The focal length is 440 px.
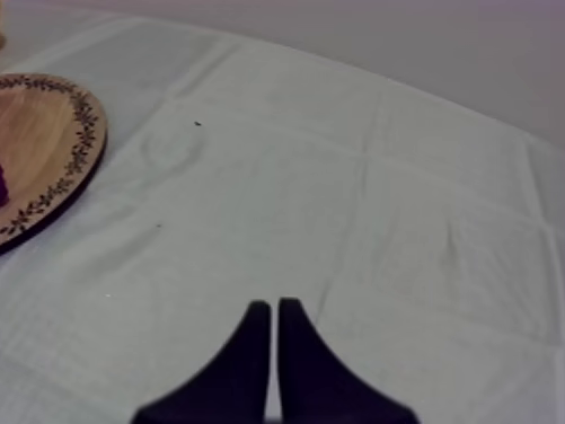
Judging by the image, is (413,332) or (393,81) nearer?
(413,332)

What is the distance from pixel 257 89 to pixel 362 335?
31.1 cm

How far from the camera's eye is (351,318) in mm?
307

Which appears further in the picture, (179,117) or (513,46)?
(513,46)

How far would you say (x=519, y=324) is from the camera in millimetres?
328

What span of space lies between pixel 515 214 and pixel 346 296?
24.1cm

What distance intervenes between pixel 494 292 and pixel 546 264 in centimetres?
9.2

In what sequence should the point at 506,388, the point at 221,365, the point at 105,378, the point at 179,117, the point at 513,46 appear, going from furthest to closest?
the point at 513,46 > the point at 179,117 > the point at 506,388 > the point at 105,378 > the point at 221,365

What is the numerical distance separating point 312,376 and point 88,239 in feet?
0.892

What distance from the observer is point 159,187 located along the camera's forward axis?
0.356 meters

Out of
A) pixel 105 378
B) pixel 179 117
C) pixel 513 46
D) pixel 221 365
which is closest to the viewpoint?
pixel 221 365

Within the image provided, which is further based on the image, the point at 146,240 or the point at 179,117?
the point at 179,117

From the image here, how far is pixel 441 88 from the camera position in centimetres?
57.4

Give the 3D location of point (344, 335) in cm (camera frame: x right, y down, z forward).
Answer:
(4.3, 8.6, 29.5)

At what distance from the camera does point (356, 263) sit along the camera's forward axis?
34.3cm

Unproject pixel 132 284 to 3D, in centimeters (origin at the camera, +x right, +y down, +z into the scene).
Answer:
(-10.3, 5.0, 28.8)

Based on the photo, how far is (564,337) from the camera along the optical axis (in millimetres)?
325

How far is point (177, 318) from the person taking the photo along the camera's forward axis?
0.279 metres

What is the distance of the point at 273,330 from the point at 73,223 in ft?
0.858

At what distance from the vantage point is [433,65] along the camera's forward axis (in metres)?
0.561

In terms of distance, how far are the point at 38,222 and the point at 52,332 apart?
3.53 inches

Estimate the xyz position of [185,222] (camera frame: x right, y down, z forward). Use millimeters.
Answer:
(-75, 8, 337)

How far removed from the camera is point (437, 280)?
345mm
